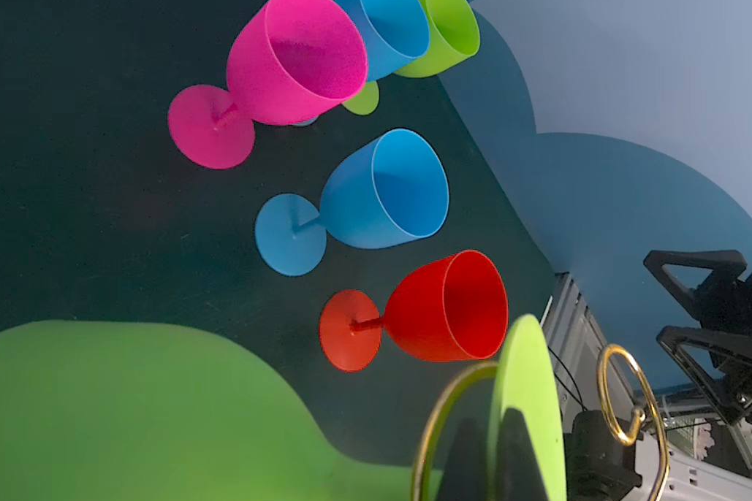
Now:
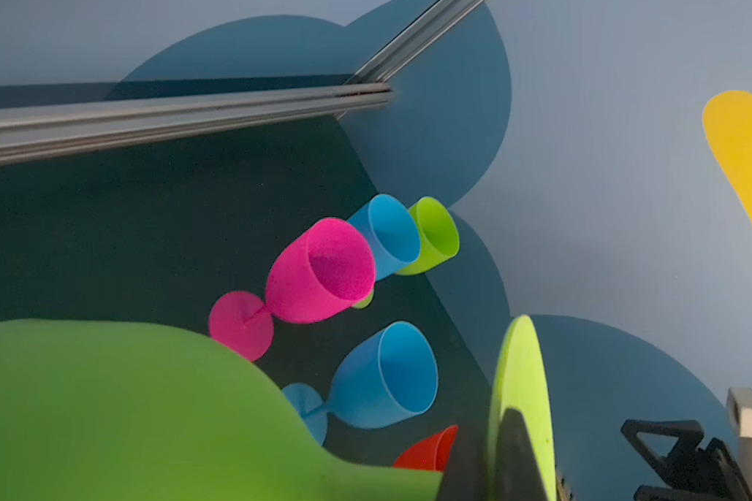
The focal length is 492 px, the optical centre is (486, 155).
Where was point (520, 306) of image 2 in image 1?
[548, 126]
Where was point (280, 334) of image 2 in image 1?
[263, 139]
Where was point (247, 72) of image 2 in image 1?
out of view
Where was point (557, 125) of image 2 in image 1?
out of view
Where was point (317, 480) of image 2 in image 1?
moved
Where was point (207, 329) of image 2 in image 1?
[167, 127]
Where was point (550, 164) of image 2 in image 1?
out of view
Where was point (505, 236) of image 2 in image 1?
[535, 39]
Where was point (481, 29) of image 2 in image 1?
out of view
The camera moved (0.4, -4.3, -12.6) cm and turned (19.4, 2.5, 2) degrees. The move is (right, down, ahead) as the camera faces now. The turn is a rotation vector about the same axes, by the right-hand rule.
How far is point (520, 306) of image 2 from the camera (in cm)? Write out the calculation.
Same point in image 1: (548, 126)
Lens distortion: small, but non-square pixels can throw off triangulation
Depth ≈ 88.1 cm
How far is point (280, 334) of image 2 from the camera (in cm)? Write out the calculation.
Same point in image 1: (263, 139)
Lens distortion: small, but non-square pixels can throw off triangulation
Depth ≈ 57.5 cm
